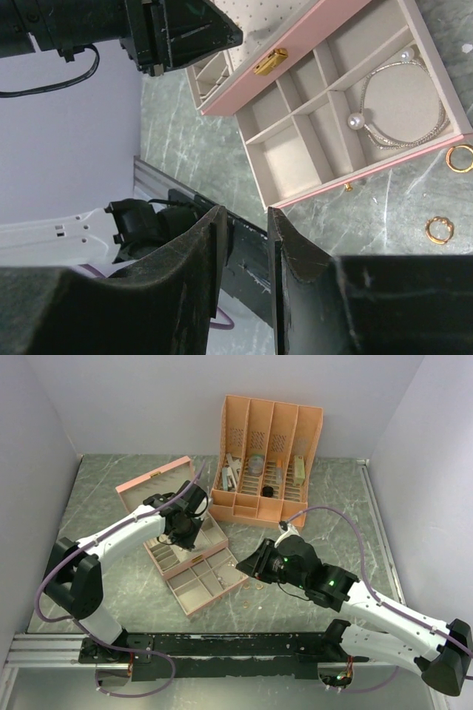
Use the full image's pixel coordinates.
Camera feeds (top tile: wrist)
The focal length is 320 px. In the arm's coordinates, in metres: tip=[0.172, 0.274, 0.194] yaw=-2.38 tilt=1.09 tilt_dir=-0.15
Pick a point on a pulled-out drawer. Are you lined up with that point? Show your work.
Pulled-out drawer: at (382, 165)
Spot straight below the gripper: (420, 185)
Gap right in the image: about -0.017 m
Gap up in the image: about 0.018 m
Image right, in the arm's axes = (cos(yaw), sin(yaw)) = (cos(-2.38), sin(-2.38)) = (-0.724, -0.690)
Image up, in the arm's axes = (-sin(yaw), cos(yaw)) = (0.690, -0.724)
Move = gap right * image right + gap up * image up = -0.017 * (-0.724, -0.690) + 0.018 * (0.690, -0.724) = (0.025, -0.001) m
New position = tip + move = (0.172, 0.274) + (0.025, -0.001) = (0.197, 0.273) m
Length of the move = sqrt(0.025^2 + (-0.001)^2) = 0.025 m
Lined up (within 0.02 m)? 0.025 >= 0.02, so no
